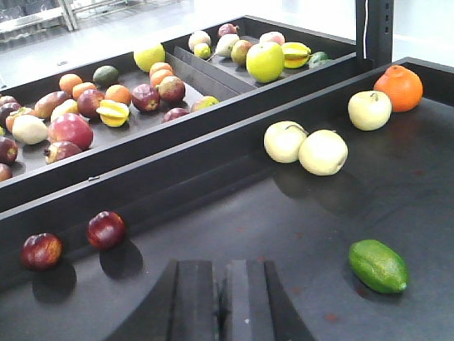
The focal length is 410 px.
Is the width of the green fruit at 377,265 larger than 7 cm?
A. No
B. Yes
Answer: A
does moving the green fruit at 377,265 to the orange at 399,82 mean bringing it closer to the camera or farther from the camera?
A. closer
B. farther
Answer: B
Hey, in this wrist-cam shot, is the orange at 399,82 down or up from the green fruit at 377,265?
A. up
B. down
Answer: A
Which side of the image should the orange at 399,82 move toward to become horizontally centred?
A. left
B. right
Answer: A
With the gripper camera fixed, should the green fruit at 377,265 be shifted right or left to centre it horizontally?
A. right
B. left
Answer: B
